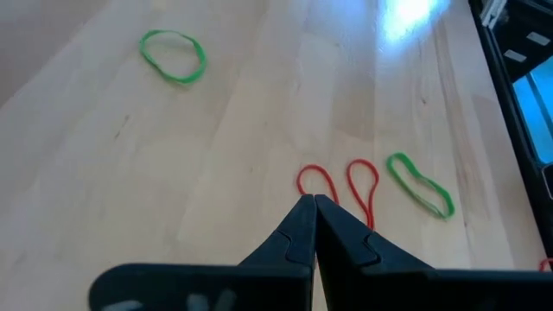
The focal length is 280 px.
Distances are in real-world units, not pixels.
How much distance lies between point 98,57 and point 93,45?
0.015 meters

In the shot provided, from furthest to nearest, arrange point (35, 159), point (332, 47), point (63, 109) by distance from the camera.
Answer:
1. point (332, 47)
2. point (63, 109)
3. point (35, 159)

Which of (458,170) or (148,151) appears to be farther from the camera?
(458,170)

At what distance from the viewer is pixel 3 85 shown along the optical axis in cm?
19.6

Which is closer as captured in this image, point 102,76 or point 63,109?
point 63,109

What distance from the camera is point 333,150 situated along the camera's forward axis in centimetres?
25.0

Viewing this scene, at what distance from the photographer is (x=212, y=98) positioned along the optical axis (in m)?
0.242

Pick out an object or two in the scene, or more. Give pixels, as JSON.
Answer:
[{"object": "green rubber band", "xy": [420, 183]}, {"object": "twisted red rubber band", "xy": [371, 213]}]

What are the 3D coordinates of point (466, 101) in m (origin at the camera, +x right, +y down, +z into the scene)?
(0.235, -0.072, 0.348)

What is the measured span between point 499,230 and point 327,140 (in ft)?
0.600

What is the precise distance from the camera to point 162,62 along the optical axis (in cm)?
24.5

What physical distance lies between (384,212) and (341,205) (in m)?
0.039

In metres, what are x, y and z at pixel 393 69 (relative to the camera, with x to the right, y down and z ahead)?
(0.138, -0.108, 0.336)

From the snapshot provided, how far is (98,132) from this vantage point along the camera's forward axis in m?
0.199

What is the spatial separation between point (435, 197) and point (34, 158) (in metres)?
0.315

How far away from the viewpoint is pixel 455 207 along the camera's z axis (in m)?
0.257

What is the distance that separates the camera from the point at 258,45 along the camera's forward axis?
291 mm

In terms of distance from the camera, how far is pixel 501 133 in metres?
0.336
